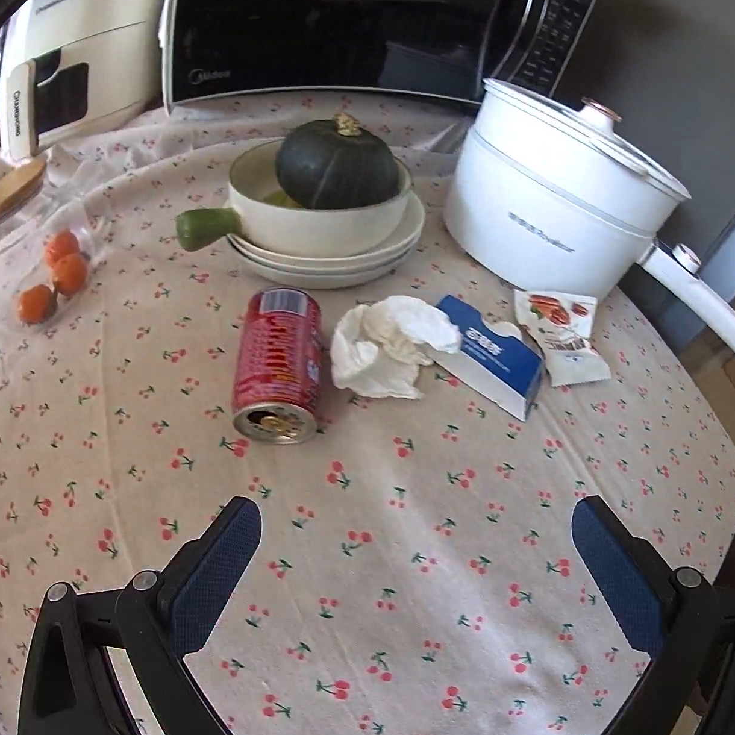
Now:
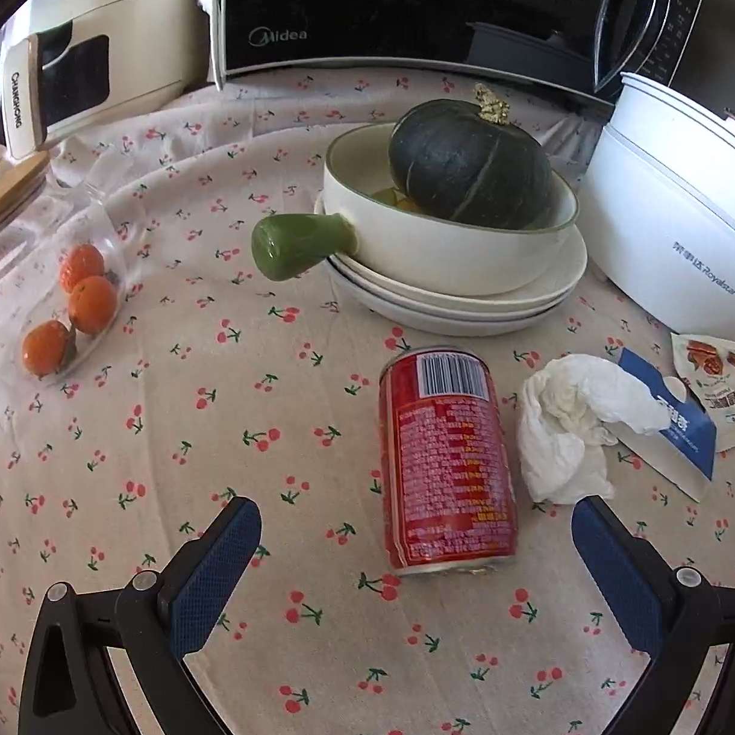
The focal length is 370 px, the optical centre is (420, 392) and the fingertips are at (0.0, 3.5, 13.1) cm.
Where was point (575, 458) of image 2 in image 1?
[369, 358]
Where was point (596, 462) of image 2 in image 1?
[405, 373]
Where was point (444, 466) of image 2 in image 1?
[263, 348]
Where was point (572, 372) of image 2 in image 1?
[389, 307]
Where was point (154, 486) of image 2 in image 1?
[103, 388]
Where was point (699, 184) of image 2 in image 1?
[527, 163]
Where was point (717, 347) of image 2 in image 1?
[561, 299]
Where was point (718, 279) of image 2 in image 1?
[552, 240]
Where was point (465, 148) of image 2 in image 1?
[316, 156]
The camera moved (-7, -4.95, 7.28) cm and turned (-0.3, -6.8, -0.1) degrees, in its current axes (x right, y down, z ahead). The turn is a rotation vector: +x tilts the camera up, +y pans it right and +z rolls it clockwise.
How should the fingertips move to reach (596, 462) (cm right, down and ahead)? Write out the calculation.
Same point in image 1: (405, 373)
Lens distortion: too large to triangulate
Depth by eye ≈ 17.6 cm
Right of the camera ≈ 9.2 cm
Down from the camera ≈ 3.7 cm
Offset = (right, down, depth) - fingertips = (9.2, 3.7, 17.6) - (0.0, 3.5, 13.1) = (9.2, 0.2, 4.5) cm
Is that point where the fingertips would close? no
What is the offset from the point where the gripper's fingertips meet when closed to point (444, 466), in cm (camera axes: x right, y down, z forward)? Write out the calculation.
Same point in image 1: (263, 348)
Lens distortion: too large to triangulate
Depth by eye ≈ 12.4 cm
Right of the camera = (x - centre x) × depth / focal length = (444 - 420) × 12.4 / 370 = 0.8 cm
Down from the camera = (y - centre y) × depth / focal length = (466 - 392) × 12.4 / 370 = 2.5 cm
Offset = (right, down, depth) - fingertips = (0.8, 2.5, 12.4) - (0.0, 3.5, 13.1) = (0.8, -1.0, -0.7) cm
Is that point where the fingertips would close? maybe
